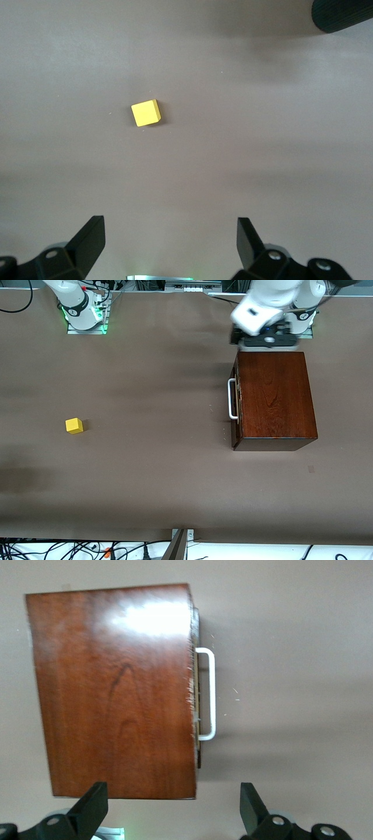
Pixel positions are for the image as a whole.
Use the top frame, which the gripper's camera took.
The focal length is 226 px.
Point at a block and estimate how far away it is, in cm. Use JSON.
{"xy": [145, 112], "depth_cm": 49.5}
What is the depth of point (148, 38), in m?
0.506
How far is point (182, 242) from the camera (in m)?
0.620
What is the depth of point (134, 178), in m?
0.582
